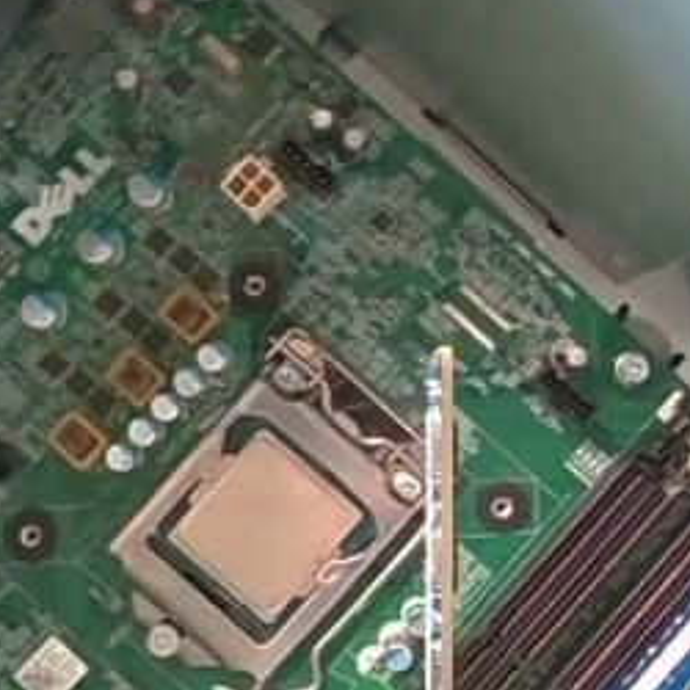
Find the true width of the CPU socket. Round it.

7 cm

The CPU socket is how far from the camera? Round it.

24 cm

